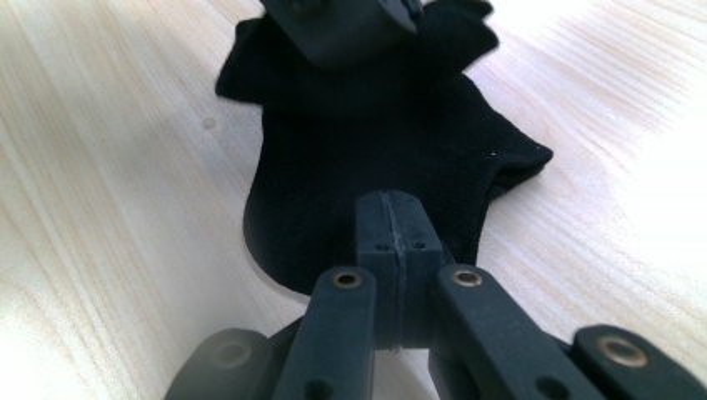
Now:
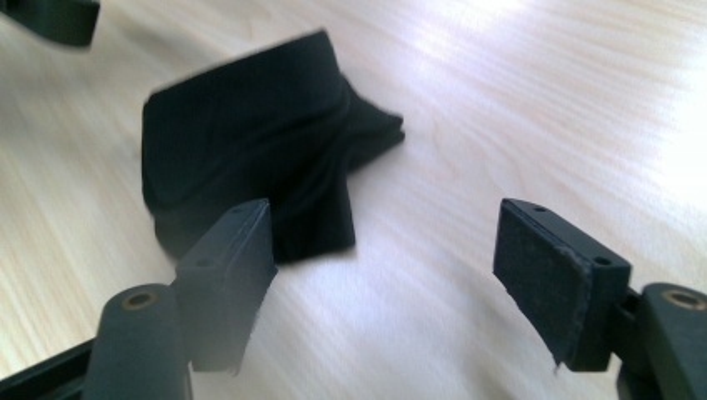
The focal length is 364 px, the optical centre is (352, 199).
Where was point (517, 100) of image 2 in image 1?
[638, 111]
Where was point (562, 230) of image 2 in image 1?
on the gripper
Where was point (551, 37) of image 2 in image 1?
[674, 40]
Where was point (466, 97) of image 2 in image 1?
[578, 100]
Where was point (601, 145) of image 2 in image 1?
out of view
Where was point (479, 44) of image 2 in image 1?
[590, 40]
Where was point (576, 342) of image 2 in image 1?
on the gripper
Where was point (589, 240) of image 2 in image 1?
on the gripper
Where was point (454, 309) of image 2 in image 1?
hidden
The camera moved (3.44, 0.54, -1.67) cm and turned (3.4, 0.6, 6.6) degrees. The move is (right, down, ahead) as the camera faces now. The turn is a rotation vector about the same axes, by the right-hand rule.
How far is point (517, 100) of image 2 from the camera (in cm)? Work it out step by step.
Same point in image 1: (638, 111)
Lens distortion: small
Without the rotation = (638, 111) rotated by (-3.4, -0.6, -6.6) degrees = (617, 103)
Disparity in x = 617 - 517 = 100 px
Pixels from centre = 617 - 352 = 265 px
Depth = (focal length · move right - pixels from centre · move ahead) / disparity = (364 · 3.44 - 265 · (-1.67)) / 100 = (1252.16 - (-442.55)) / 100 = 1694.71 / 100 = 16.9 cm
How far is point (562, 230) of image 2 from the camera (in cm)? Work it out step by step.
Same point in image 1: it moves with the camera, so can't triangulate
Estimated depth ≈ 7.4 cm
